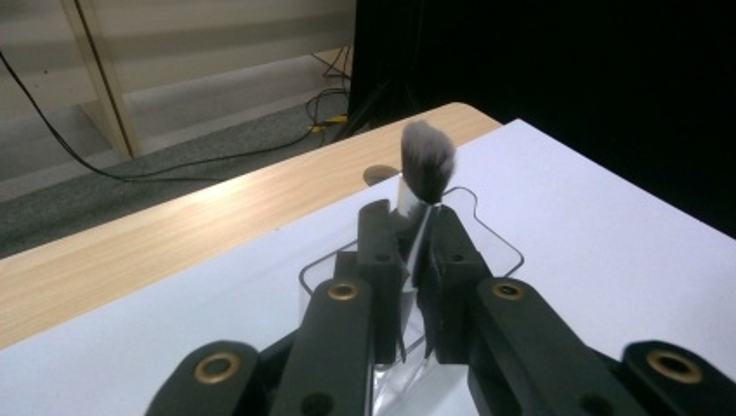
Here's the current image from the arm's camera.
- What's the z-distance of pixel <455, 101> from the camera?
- 129.6 cm
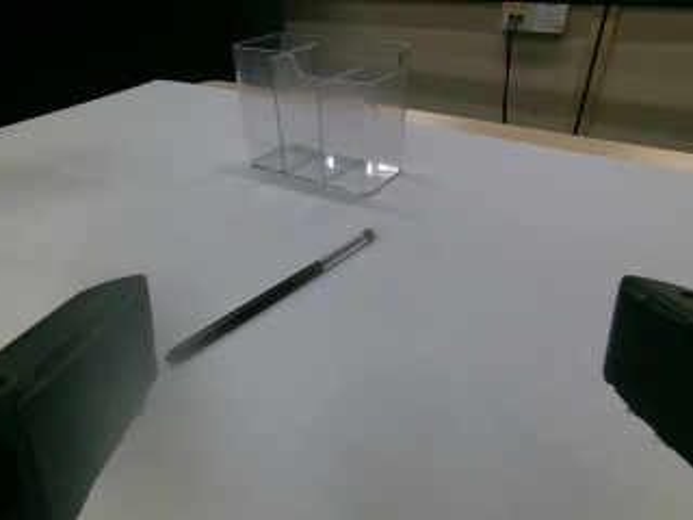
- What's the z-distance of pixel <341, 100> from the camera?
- 32.7 cm
